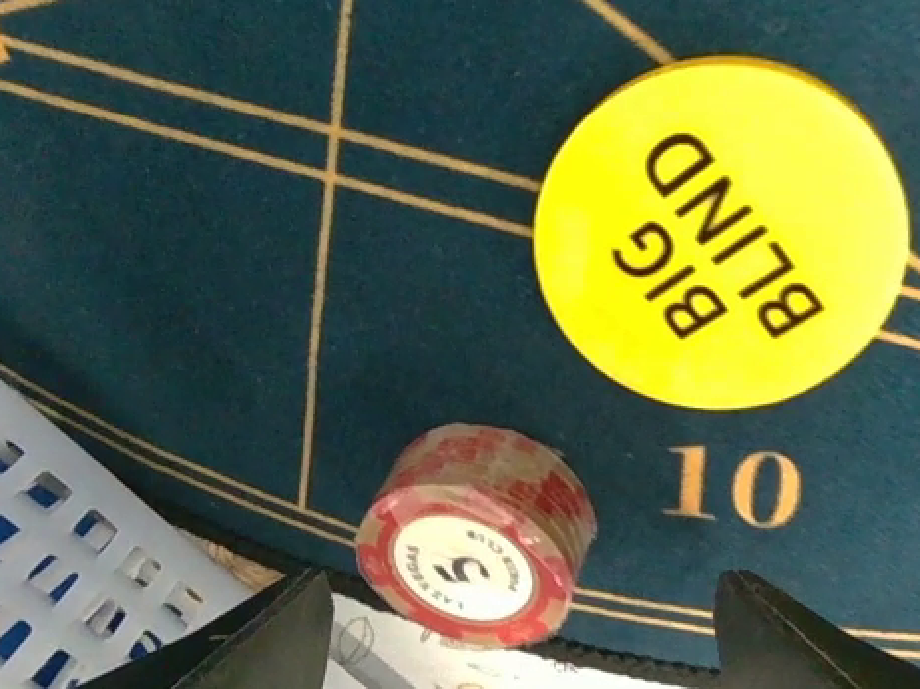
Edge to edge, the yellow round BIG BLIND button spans 5 cm.
